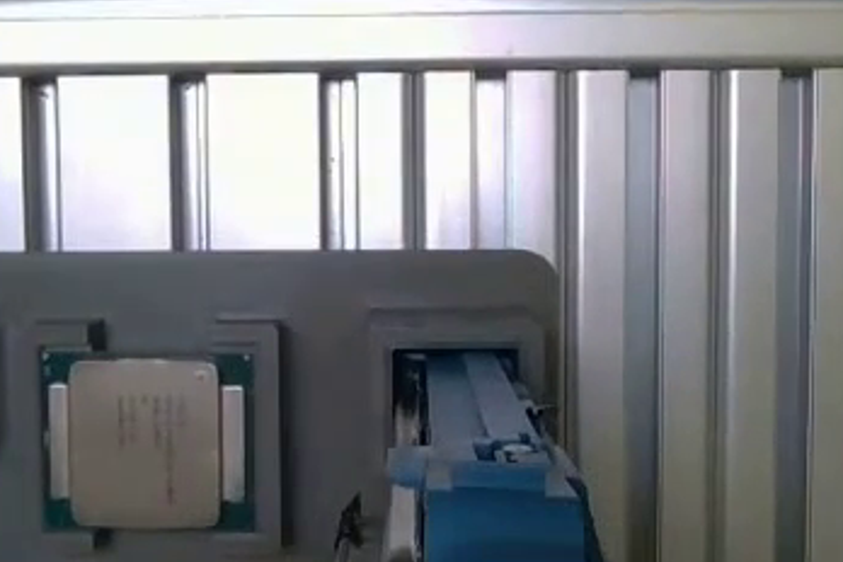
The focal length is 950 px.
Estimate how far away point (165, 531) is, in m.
0.25
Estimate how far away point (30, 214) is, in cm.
25.1
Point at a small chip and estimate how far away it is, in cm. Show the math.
Pixel: (144, 417)
Edges: (145, 359), (145, 529)
Span in pixels = 529 − 359 = 170 px
True span ≈ 4.2 cm
Distance = focal length × true span ÷ span in pixels = 950 × 4.2 ÷ 170 = 23.5 cm
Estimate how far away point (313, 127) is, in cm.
24.9
